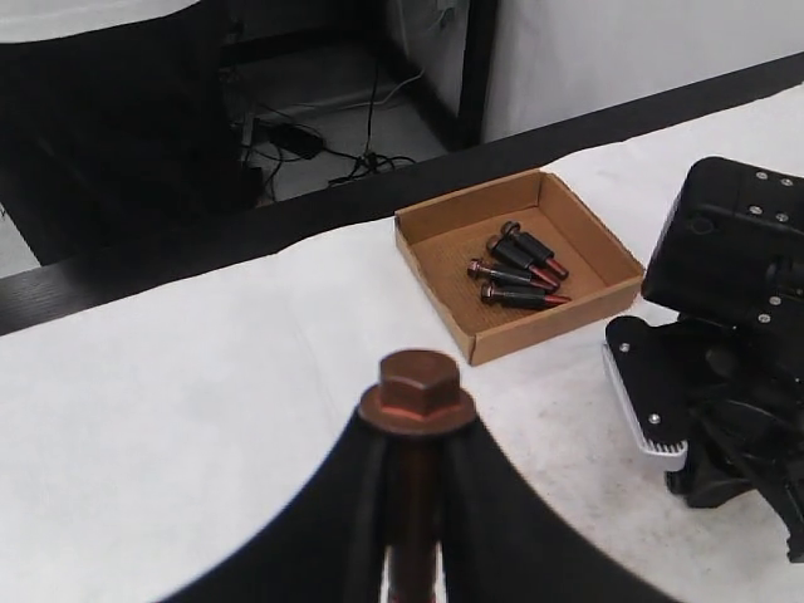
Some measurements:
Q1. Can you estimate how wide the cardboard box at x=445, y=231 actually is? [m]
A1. 0.165

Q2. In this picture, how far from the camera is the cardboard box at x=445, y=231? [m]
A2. 0.583

